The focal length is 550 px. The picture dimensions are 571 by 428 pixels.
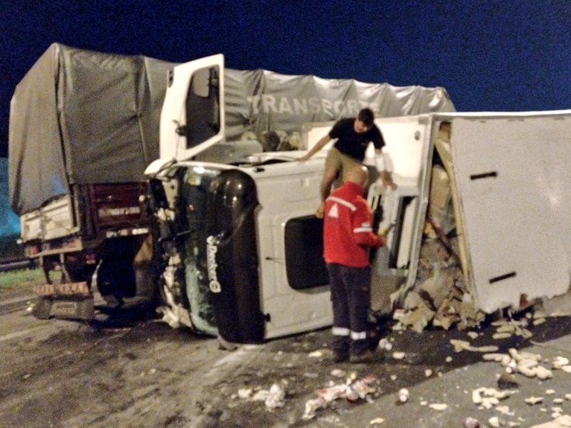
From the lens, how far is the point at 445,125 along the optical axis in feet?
16.2

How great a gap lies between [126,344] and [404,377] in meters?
3.01

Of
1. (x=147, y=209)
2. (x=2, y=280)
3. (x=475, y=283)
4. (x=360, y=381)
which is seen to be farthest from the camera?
(x=2, y=280)

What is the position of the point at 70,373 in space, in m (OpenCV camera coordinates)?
(-1.99, 1.47, 5.05)

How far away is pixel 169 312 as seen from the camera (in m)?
5.73

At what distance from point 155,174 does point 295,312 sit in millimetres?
2019

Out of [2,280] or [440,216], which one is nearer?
[440,216]

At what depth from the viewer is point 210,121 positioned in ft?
19.5

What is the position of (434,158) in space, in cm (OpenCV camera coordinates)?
(138, -52, 510)

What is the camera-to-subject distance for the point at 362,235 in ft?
14.5

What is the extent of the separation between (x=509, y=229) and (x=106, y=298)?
432 centimetres

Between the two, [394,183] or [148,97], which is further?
[148,97]

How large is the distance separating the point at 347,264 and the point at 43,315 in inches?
158

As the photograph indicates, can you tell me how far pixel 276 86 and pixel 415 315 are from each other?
4.84 m

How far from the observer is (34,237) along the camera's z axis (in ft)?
22.9

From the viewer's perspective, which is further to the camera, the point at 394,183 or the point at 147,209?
the point at 147,209

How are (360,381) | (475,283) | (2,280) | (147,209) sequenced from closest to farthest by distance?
(360,381), (475,283), (147,209), (2,280)

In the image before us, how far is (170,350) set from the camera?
5388mm

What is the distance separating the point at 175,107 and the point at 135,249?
1668 mm

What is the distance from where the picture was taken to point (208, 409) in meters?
3.99

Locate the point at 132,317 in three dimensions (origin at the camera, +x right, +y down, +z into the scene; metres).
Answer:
(-1.92, 1.30, 6.88)

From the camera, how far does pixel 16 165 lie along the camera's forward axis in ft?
24.3

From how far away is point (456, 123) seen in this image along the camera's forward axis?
4.86 meters
